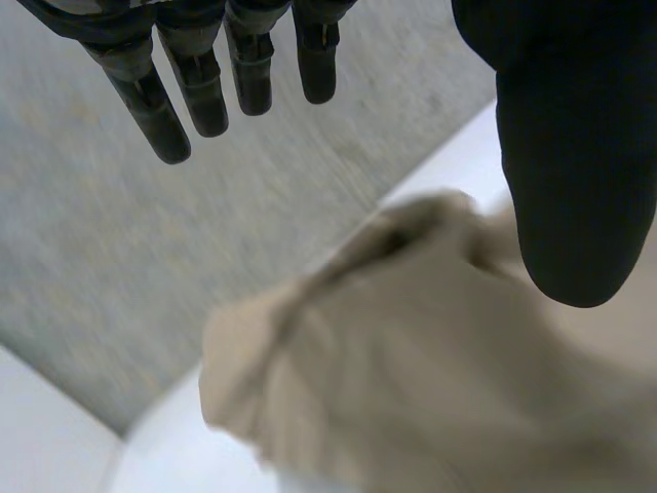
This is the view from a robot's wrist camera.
<question>From where this photo was taken, how far away is the point at (407,102) (centimetres)? Leave out the unit.</question>
<answer>70.8</answer>
<question>What's the distance to the point at (351,183) from the camera position (centimetres)? Leave out the unit.</question>
<answer>70.3</answer>
<question>Camera distance of the point at (174,274) (centimetres)? Leave out the unit.</question>
<answer>64.6</answer>
<question>What is the direct line distance between the point at (174,274) and the point at (407,102) (centimetres)? Leave out the unit.</question>
<answer>49.3</answer>
<question>Could you estimate how far the point at (113,452) is from the camera (centimetres)? Leave out the unit.</question>
<answer>60.2</answer>
